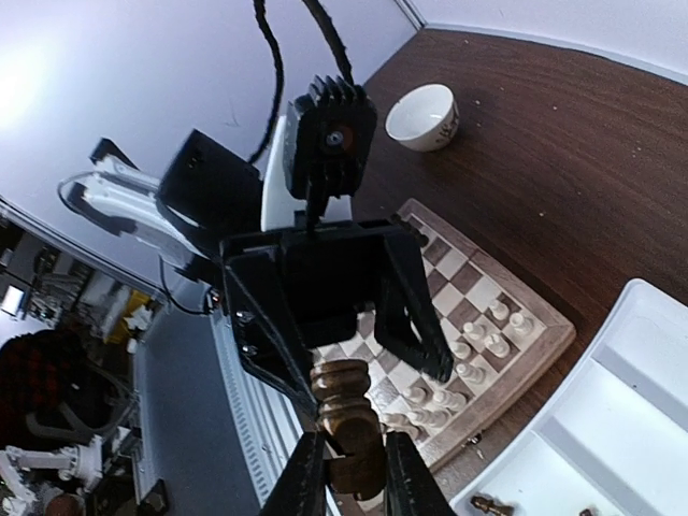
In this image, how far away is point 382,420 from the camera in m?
0.364

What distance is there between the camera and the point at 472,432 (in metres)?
0.305

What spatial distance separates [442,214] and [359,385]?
410mm

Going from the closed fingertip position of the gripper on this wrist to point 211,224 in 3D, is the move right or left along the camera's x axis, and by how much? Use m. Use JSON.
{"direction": "left", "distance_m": 0.096}

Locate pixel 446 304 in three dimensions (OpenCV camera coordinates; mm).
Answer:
(106, 54, 387)

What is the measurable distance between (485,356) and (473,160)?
0.933 ft

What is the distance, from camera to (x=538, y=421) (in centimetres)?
26.1

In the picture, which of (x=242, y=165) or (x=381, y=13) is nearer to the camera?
(x=242, y=165)

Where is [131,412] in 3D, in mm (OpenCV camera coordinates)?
(-605, 436, 826)

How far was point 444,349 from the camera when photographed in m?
0.151

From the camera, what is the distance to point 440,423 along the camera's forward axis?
1.055ft

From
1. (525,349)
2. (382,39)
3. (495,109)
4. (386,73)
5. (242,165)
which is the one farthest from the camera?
(382,39)

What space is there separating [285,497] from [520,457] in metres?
0.312

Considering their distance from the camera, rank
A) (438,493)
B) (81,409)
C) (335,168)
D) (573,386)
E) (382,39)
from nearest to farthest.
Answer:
(438,493) < (335,168) < (573,386) < (382,39) < (81,409)

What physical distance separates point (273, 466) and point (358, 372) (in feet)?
1.497

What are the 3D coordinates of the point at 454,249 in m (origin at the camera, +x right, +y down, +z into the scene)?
(0.121, -0.006, 0.413)

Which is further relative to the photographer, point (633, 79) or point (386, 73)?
point (386, 73)

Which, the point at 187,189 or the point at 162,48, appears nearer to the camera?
the point at 187,189

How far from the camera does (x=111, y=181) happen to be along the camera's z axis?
0.341 m

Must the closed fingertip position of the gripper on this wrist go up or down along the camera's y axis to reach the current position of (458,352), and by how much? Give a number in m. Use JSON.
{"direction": "down", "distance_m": 0.040}

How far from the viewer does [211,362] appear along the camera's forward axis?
670mm

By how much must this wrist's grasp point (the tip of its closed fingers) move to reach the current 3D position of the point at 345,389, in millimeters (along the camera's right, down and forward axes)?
(-3, -16, 7)

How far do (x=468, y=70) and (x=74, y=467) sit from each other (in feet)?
4.658

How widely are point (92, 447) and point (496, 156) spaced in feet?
4.194

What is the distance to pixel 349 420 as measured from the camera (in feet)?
0.298

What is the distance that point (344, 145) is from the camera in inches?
6.24

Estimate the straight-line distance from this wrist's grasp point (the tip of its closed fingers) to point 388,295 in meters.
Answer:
0.108
